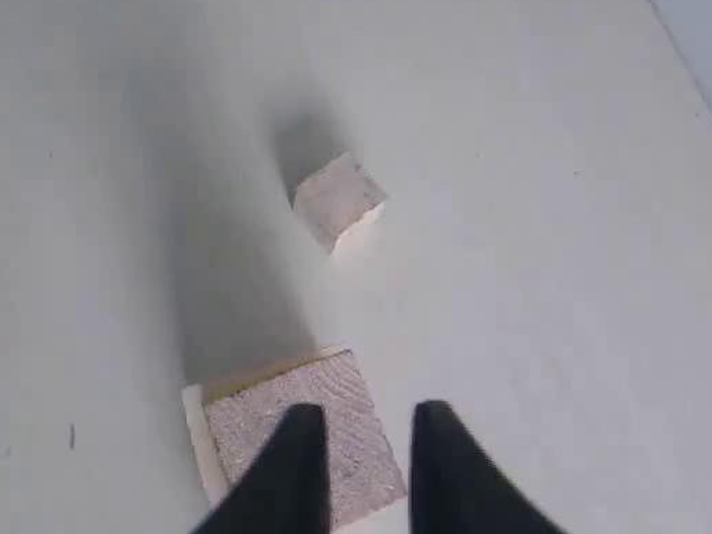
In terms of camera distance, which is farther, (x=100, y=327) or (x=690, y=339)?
(x=690, y=339)

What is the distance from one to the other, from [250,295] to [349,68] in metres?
0.178

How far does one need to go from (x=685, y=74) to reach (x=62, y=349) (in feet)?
1.582

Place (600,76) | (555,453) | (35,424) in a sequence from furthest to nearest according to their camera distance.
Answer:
(600,76) > (555,453) > (35,424)

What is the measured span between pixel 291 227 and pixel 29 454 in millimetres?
196

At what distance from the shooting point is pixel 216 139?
448mm

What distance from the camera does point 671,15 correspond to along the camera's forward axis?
1.722 ft

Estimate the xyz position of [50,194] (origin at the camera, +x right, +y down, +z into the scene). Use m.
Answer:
(-0.187, -0.044, 0.421)

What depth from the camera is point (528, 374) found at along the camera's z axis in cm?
43.3

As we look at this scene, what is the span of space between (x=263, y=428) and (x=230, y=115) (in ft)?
0.976

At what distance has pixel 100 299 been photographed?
1.335ft

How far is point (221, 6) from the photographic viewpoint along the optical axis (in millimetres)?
478

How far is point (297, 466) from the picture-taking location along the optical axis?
93 millimetres

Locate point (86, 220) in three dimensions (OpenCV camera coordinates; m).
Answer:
(-0.165, -0.028, 0.420)

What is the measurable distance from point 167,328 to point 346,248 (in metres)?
0.120

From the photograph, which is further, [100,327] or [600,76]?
[600,76]

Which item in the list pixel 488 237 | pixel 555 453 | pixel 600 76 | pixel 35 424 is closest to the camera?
pixel 35 424

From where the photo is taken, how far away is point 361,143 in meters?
0.463

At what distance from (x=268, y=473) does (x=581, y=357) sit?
385 millimetres

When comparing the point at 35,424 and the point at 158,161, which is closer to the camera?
the point at 35,424

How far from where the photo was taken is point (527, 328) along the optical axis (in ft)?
1.449

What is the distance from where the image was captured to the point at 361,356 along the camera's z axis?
419mm

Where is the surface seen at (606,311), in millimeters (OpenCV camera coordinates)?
(167, 30, 454)
